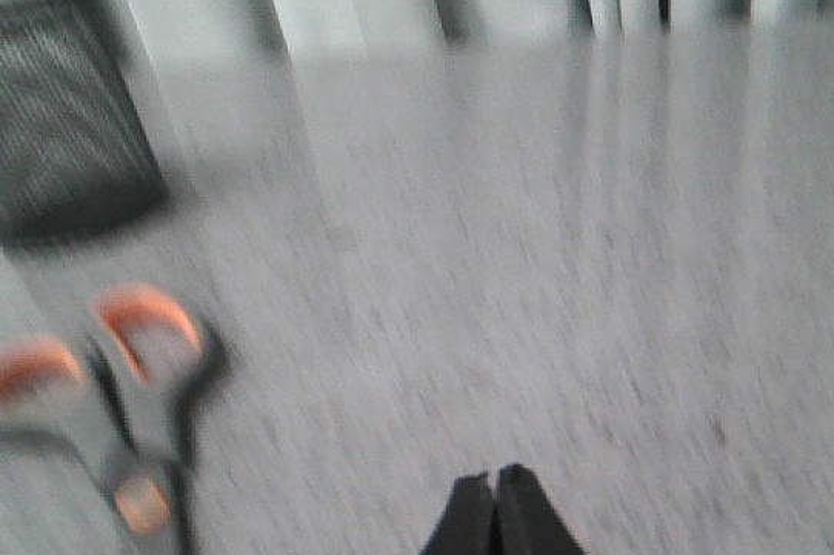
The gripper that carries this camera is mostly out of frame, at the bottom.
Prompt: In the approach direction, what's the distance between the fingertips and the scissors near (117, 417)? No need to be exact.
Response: Depth-wise, along the approach, the scissors near (117, 417) lie in front of the fingers by 11 cm.

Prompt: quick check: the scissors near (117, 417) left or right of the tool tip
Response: To center on the scissors near (117, 417), the arm must translate left.

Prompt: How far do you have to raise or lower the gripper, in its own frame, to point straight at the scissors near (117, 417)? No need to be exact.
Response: For the arm to point straight at the scissors near (117, 417), its up/down shift in the gripper's frame is 4 cm down.

